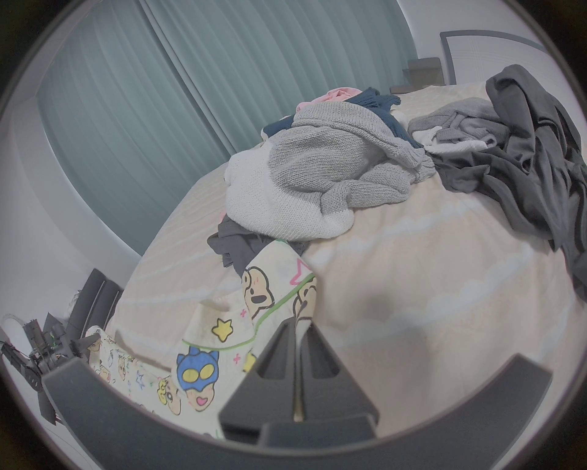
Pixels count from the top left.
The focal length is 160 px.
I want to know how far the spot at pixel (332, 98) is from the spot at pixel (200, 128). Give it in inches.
42.0 inches

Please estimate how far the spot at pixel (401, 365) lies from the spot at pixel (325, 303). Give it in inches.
2.7 inches

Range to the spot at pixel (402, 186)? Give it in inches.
5.7 inches

